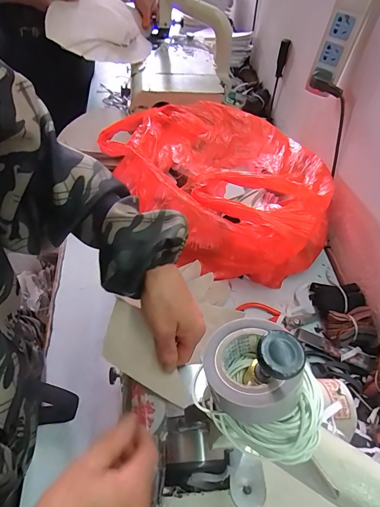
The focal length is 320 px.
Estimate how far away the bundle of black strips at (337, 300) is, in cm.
57.6
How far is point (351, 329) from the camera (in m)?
0.522
